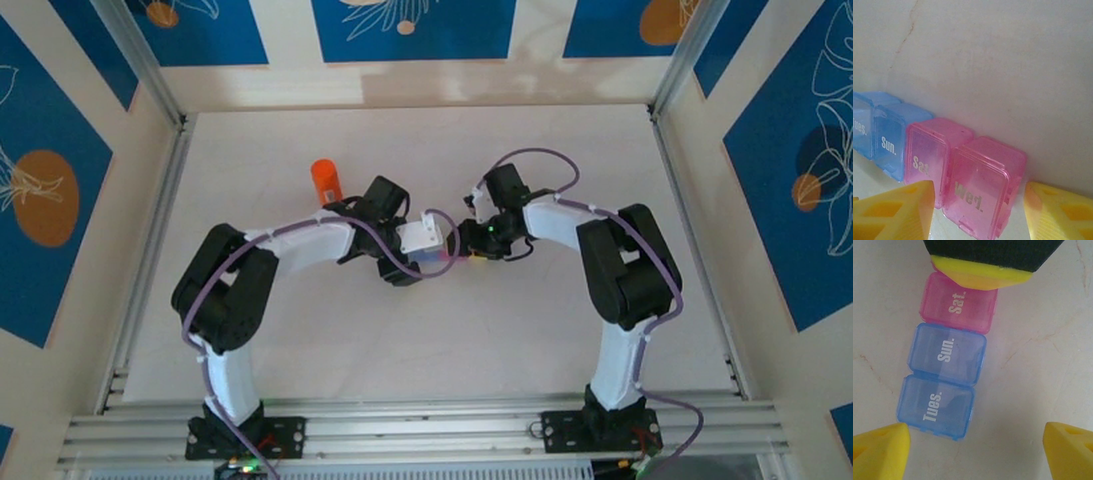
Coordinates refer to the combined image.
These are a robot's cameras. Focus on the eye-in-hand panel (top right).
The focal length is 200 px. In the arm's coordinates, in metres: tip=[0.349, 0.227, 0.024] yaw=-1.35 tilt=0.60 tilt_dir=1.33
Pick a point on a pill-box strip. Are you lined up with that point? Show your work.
Pill-box strip: pixel (933, 154)
Going straight down, the gripper lands at: (980, 190)
Offset right in the picture: about -0.017 m
Offset up in the picture: about 0.018 m
Picture right, in the arm's axes = (cos(yaw), sin(yaw)) = (cos(-1.35), sin(-1.35)) = (0.219, -0.976)
Picture up, in the arm's axes = (-sin(yaw), cos(yaw)) = (0.976, 0.219)
Move = offset right * picture right + offset up * picture up = -0.017 * (0.219, -0.976) + 0.018 * (0.976, 0.219) = (0.014, 0.021) m
New position = tip + move = (0.349, 0.227) + (0.014, 0.021) = (0.363, 0.248) m
Length of the move = sqrt(0.014^2 + 0.021^2) = 0.025 m
Lined up (within 0.02 m)? 0.025 >= 0.02, so no
